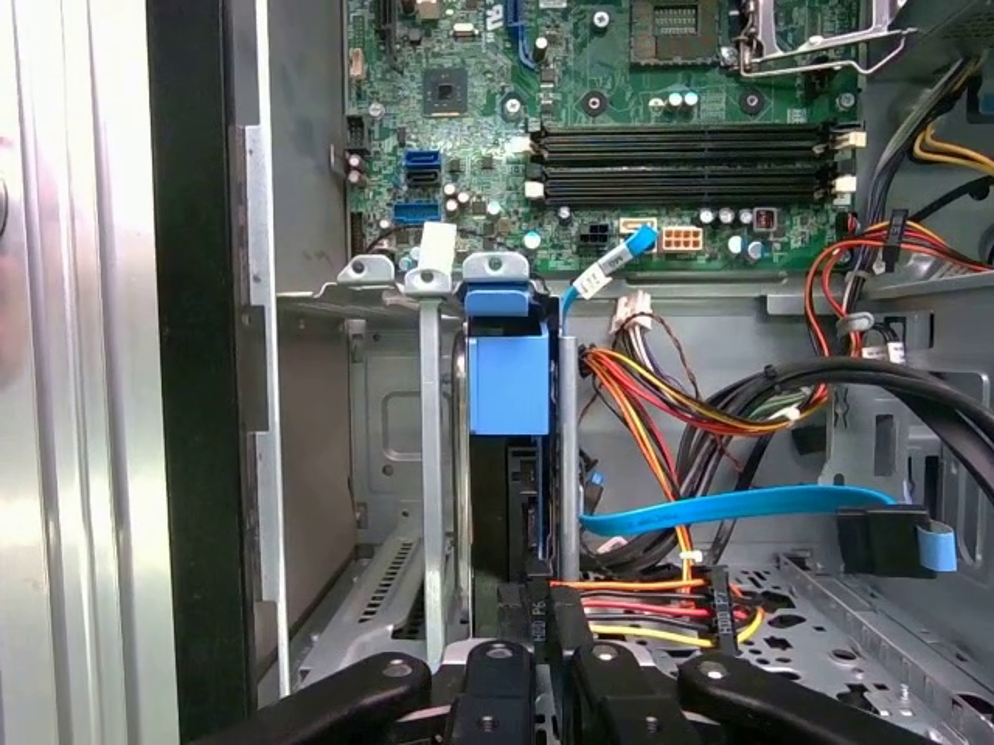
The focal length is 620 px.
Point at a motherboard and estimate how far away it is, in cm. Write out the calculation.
Pixel: (550, 128)
Edge pixels: (348, 137), (850, 137)
Size in the image = 850 - 348 = 502 px
Physical size ~ 23.3 cm
Depth = focal length * physical size / size in the image = 620 * 23.3 / 502 = 28.8 cm
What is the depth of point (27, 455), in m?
0.33
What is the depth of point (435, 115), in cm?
29.8
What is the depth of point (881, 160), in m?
0.29
